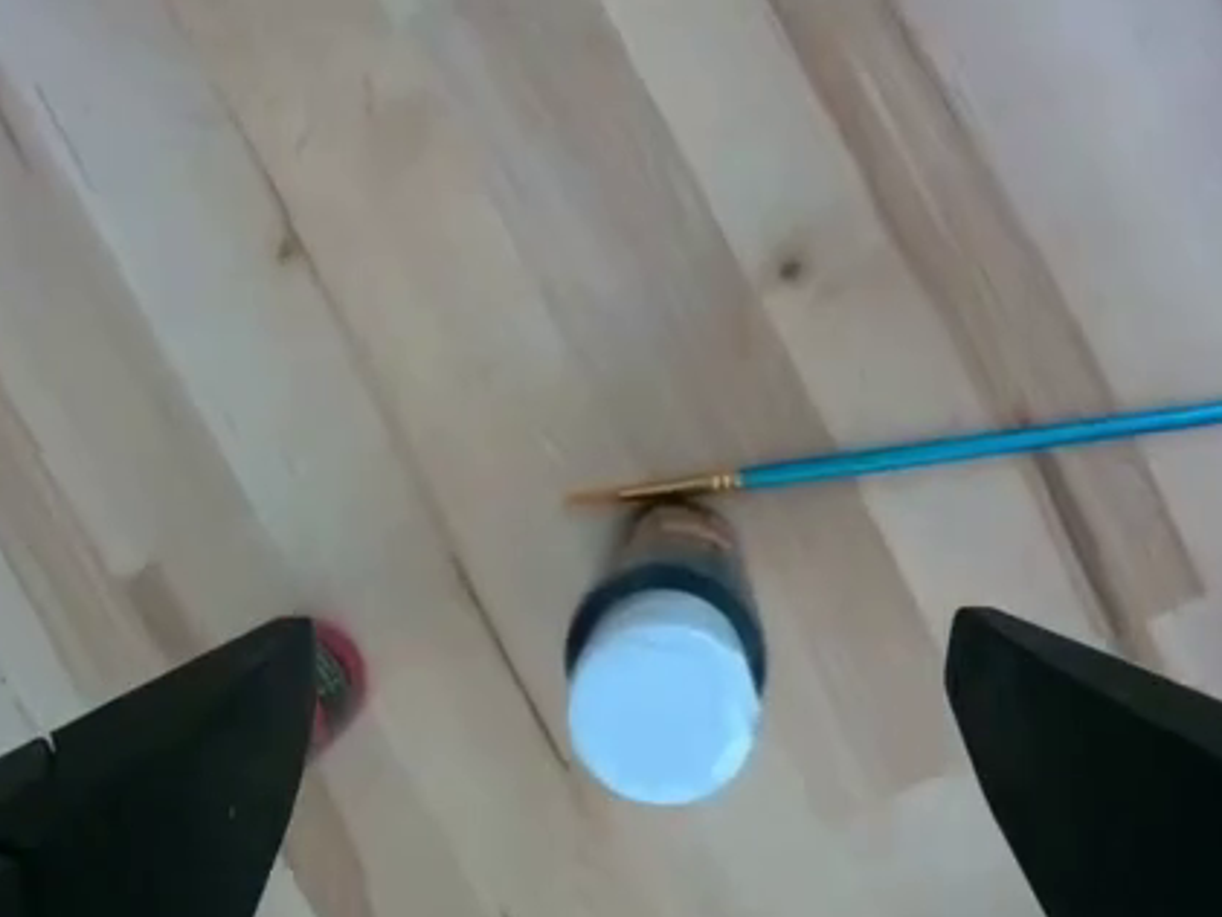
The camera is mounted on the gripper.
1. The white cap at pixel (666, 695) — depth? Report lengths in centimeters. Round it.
13cm, roughly.
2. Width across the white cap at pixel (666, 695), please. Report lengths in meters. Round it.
0.03m or so.
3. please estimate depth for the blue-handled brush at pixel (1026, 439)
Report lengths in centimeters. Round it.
Roughly 21cm from the viewpoint.
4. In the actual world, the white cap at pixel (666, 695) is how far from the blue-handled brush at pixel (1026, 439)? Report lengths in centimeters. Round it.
My estimate is 13cm.
